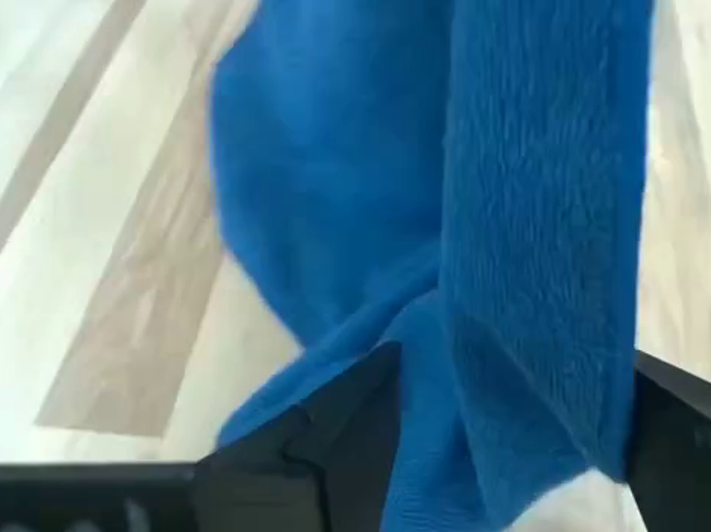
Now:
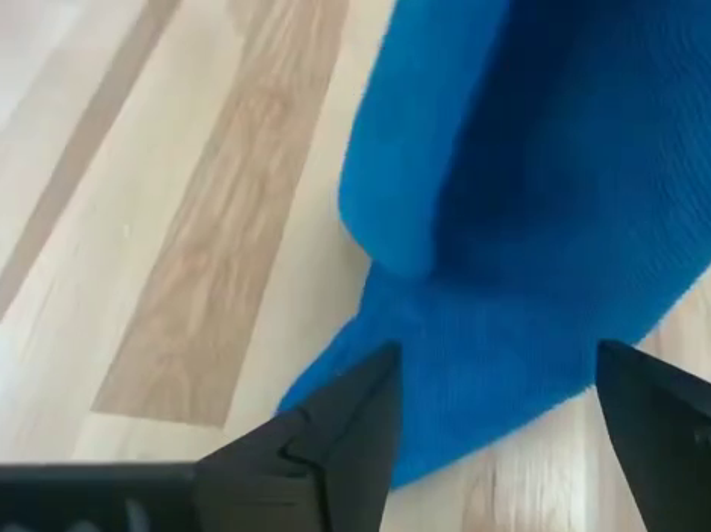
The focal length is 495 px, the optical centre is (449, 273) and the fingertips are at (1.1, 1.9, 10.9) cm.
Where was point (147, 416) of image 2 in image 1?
[90, 428]
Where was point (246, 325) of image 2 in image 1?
[189, 336]
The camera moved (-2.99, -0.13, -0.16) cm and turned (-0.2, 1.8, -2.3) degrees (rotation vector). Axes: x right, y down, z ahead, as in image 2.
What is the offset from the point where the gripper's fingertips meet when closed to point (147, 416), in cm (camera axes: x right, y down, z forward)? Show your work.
In image 1: (90, 428)
Lens distortion: small
With the camera's turn undone = (90, 428) rotated by (0.2, -1.8, 2.3) degrees = (60, 415)
Parallax in x = 60 - 147 = -87 px
Pixels from centre = 60 - 449 = -389 px
Depth = (focal length × move right - pixels from centre × move ahead) / parallax = (495 × (-2.99) - (-389) × (-0.16)) / (-87) = (-1480.05 - 62.24) / (-87) = -1542.29 / (-87) = 17.7 cm
Right of the camera = (x - centre x) × depth / focal length = (147 - 449) × 17.7 / 495 = -10.8 cm
Down from the camera = (y - centre y) × depth / focal length = (416 - 273) × 17.7 / 495 = 5.1 cm
From the fingertips = (right, down, depth) - fingertips = (-10.8, 5.1, 17.7) - (1.1, 1.9, 10.9) = (-11.9, 3.2, 6.8) cm
Is that point where the fingertips would close? no
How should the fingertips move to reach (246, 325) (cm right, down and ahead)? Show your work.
In image 1: (189, 336)
Lens distortion: small
With the camera's turn undone = (189, 336) rotated by (0.2, -1.8, 2.3) degrees = (167, 324)
Parallax in x = 167 - 246 = -79 px
Pixels from centre = 167 - 449 = -282 px
Depth = (focal length × move right - pixels from centre × move ahead) / parallax = (495 × (-2.99) - (-282) × (-0.16)) / (-79) = (-1480.05 - 45.12) / (-79) = -1525.17 / (-79) = 19.3 cm
Right of the camera = (x - centre x) × depth / focal length = (246 - 449) × 19.3 / 495 = -7.9 cm
Down from the camera = (y - centre y) × depth / focal length = (325 - 273) × 19.3 / 495 = 2.0 cm
From the fingertips = (right, down, depth) - fingertips = (-7.9, 2.0, 19.3) - (1.1, 1.9, 10.9) = (-9.0, 0.1, 8.4) cm
Is that point where the fingertips would close? no
